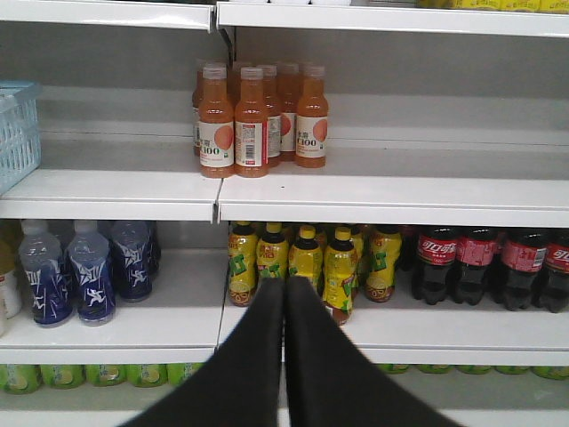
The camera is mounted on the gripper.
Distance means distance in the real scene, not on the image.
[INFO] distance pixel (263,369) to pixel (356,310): 91.4 cm
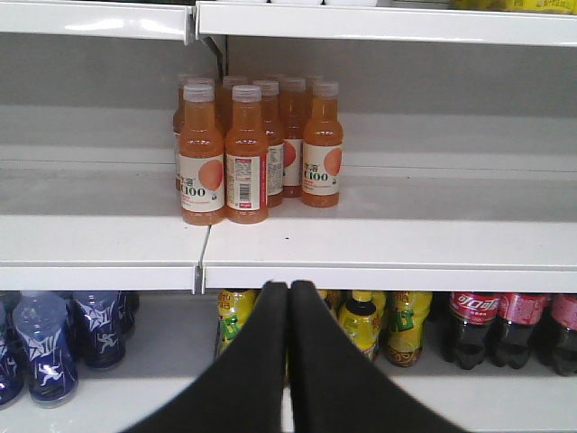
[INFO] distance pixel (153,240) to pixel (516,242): 51.3 cm
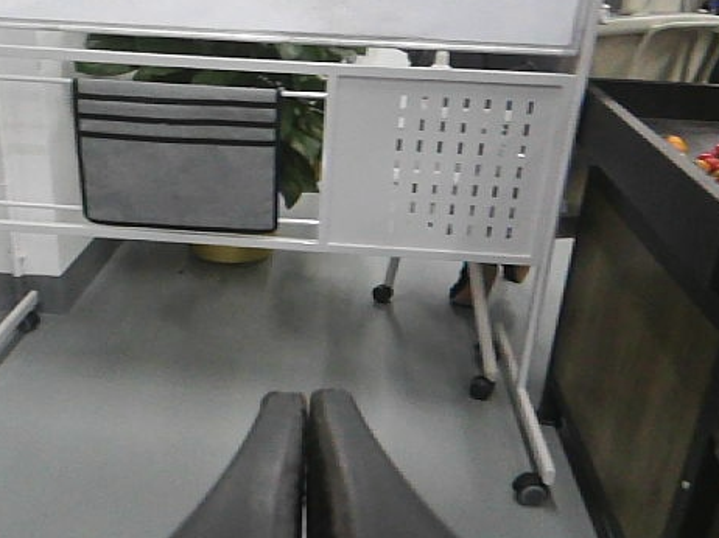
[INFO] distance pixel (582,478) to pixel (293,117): 112.9 cm
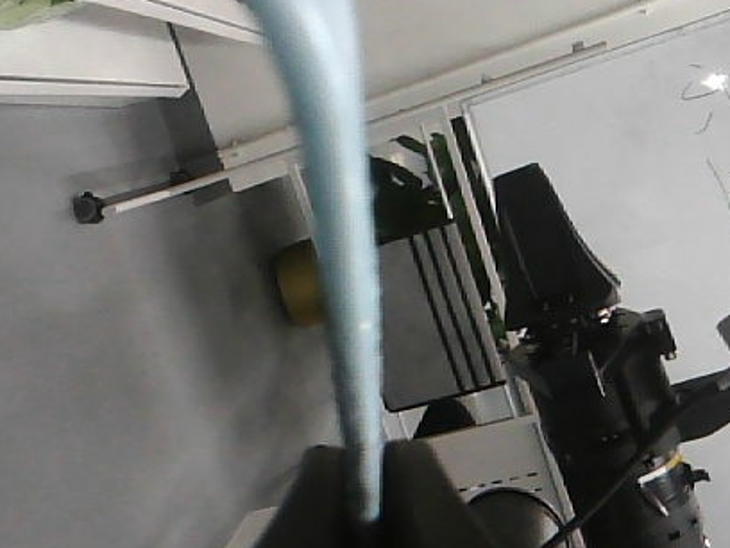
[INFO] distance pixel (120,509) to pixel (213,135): 118.6 cm
